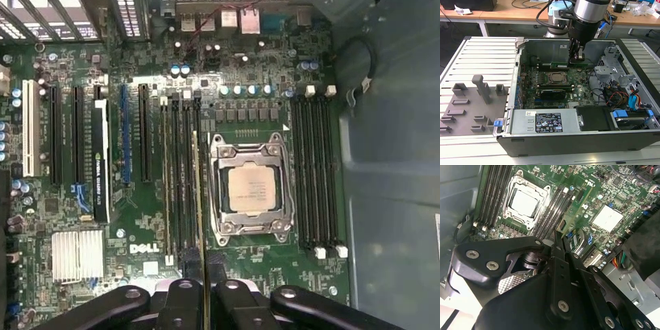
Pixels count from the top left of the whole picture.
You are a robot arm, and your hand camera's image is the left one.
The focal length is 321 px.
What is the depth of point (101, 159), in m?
0.23
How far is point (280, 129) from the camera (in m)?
0.30
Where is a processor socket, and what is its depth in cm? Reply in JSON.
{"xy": [251, 189], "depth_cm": 29.2}
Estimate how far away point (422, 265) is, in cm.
21.5
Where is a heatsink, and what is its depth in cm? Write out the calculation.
Pixel: (77, 255)
Opposite edges: (76, 229), (79, 280)
Size in pixels = sqrt((79 - 76)**2 + (280 - 229)**2) = 51 px
Actual size ~ 4.4 cm
Depth = focal length * actual size / size in pixels = 321 * 4.4 / 51 = 27.7 cm
